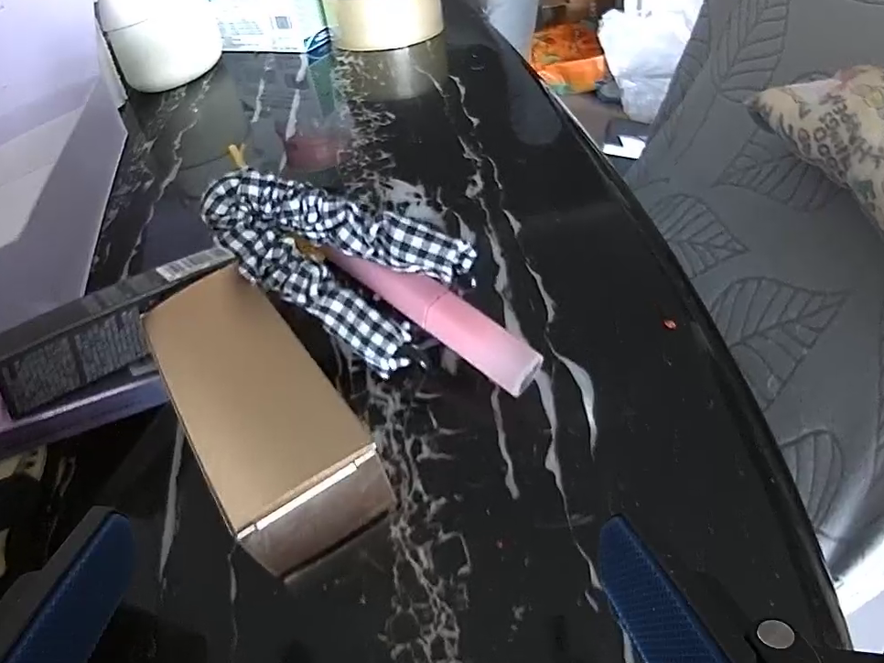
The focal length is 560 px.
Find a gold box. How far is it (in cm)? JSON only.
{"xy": [270, 408], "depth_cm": 15.8}
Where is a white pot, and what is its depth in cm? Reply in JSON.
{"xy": [156, 15], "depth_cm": 39.1}
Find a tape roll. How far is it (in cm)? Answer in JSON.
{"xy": [384, 10], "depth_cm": 39.7}
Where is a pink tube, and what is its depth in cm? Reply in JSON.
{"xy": [453, 335], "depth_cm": 18.4}
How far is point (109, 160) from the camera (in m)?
0.352
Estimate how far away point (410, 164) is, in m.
0.296
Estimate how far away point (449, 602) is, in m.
0.150
